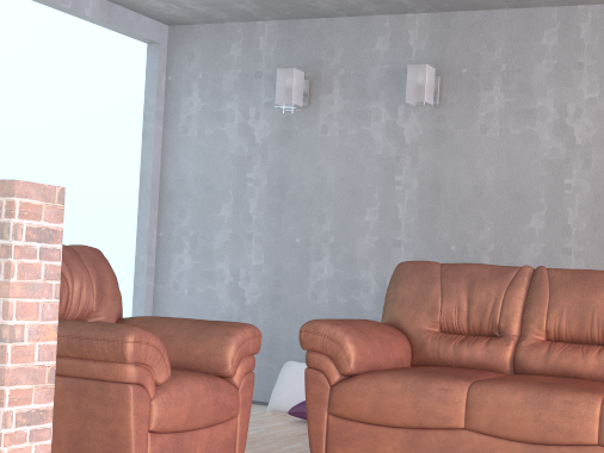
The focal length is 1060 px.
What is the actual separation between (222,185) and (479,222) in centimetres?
180

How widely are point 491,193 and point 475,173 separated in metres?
0.16

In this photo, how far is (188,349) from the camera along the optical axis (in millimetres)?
4476

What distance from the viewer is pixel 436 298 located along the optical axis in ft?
16.9

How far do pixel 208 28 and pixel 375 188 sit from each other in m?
1.65

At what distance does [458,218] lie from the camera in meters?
6.24

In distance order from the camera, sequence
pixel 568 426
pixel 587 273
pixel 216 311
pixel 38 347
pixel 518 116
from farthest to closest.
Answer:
pixel 216 311, pixel 518 116, pixel 587 273, pixel 568 426, pixel 38 347

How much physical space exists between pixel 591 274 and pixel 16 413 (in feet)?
9.52

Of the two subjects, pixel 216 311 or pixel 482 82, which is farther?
pixel 216 311

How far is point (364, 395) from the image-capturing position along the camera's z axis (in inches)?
178

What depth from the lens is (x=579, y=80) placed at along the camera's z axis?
19.5ft

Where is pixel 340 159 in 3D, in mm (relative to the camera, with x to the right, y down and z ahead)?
(245, -418, 6646)

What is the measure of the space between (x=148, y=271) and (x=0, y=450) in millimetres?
4251

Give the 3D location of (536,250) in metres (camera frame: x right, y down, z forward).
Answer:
(1.34, 0.14, 5.99)

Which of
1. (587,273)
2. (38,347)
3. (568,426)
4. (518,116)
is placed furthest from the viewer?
(518,116)

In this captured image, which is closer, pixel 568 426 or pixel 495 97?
pixel 568 426

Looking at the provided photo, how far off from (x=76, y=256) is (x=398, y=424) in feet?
5.13

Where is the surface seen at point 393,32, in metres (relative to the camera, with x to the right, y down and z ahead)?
(0.56, -1.18, 6.54)

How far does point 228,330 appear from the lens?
4.47 metres

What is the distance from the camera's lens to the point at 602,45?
19.4ft

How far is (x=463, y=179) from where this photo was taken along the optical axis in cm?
624

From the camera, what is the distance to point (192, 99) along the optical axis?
7.21 m

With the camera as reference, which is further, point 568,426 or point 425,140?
point 425,140
